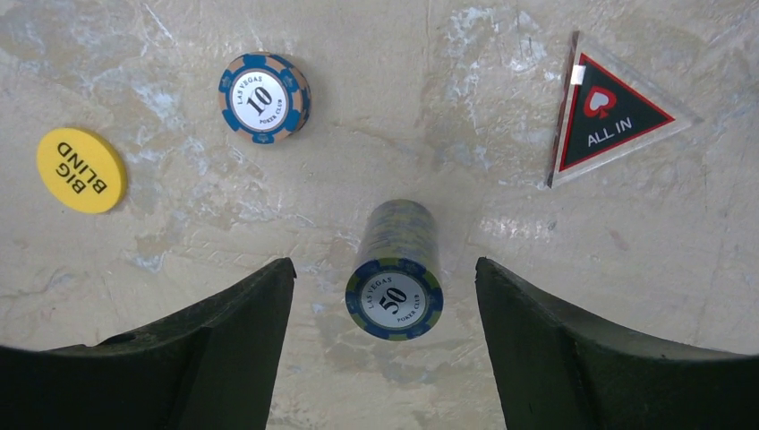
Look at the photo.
Prompt: Which of these two is further from the camera: the yellow button, the chip @ (264, 93)? Reply in plain English.
Response: Probably the yellow button.

Prompt: the chip @ (264, 93), width
Give it in centimeters. No need to be exact. Reply in plain English.
Response: The chip @ (264, 93): about 4 centimetres.

